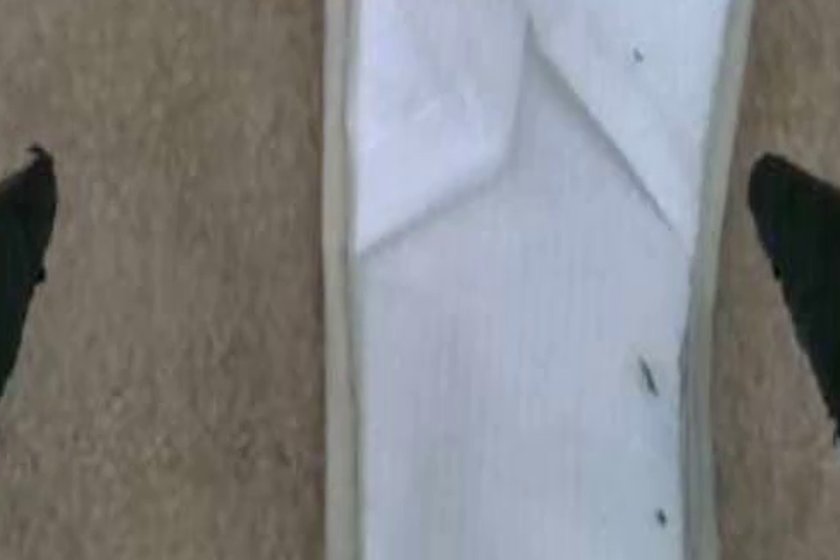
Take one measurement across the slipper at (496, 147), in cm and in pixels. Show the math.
Real span: about 9.7 cm
Edge pixels: (322, 142), (730, 156)
Apparent span = sqrt((730 - 322)^2 + (156 - 142)^2) = 408 px
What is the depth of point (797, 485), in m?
0.189
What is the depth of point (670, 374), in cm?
18.1
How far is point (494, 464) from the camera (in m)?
0.167
